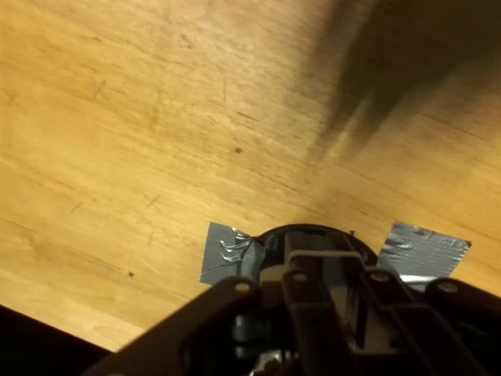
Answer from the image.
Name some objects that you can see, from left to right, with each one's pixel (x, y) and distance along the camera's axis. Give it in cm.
silver duct tape piece: [228, 251]; 30.7 cm
silver duct tape piece: [420, 256]; 27.1 cm

